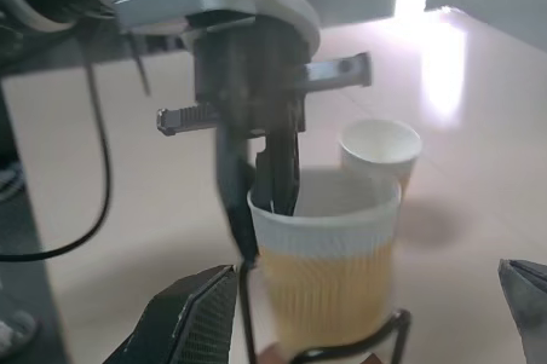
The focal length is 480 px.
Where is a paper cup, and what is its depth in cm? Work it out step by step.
Position in the image: (376, 145)
Endpoints: (344, 132), (415, 163)
Size in the image = sqrt((415 - 344)^2 + (163 - 132)^2) = 77 px
True size: about 6.5 cm
Distance from the camera = focal length * true size / size in the image = 480 * 6.5 / 77 = 40.5 cm
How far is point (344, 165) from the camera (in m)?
0.398
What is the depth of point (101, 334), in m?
0.342
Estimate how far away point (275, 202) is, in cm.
22.0
